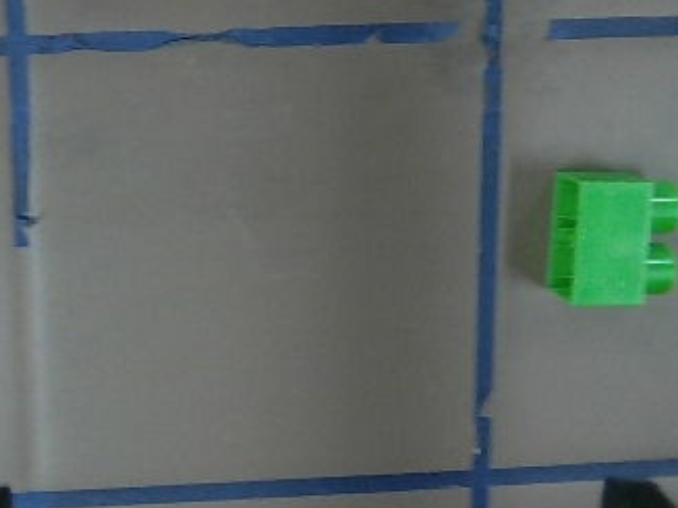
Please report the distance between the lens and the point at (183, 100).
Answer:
Around 47.2 cm.
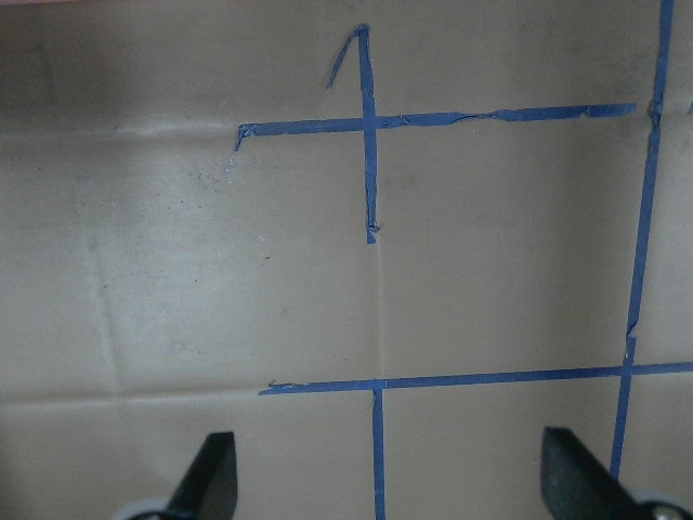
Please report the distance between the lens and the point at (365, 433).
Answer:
Around 49.5 cm.
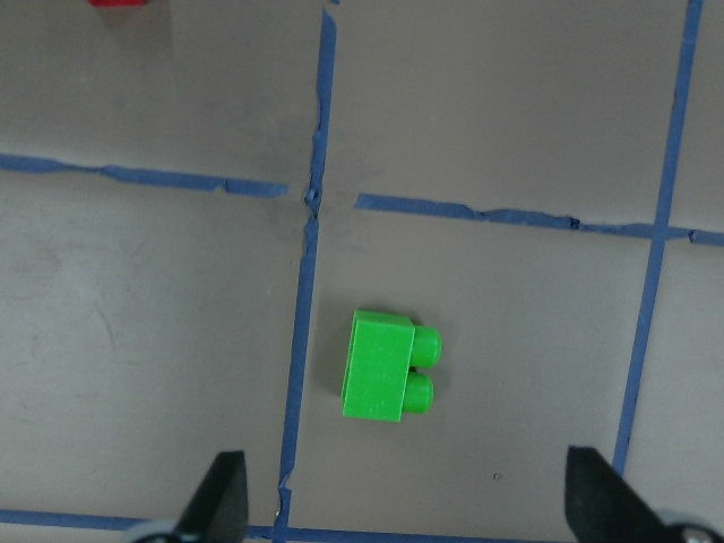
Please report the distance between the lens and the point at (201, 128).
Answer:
Around 33.4 cm.
